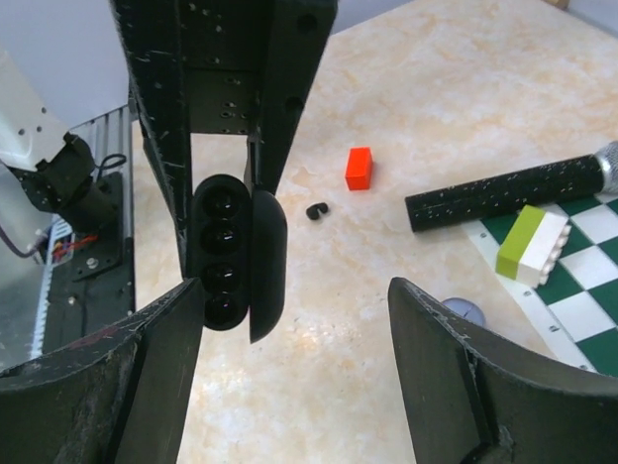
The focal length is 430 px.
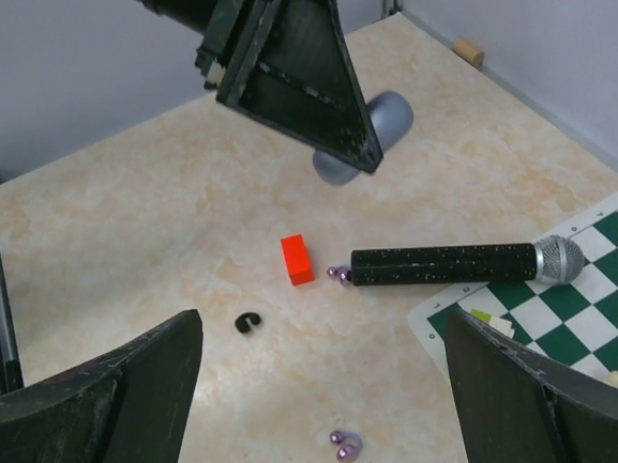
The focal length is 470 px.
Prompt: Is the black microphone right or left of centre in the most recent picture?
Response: right

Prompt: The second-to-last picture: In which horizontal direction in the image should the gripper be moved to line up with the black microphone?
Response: right

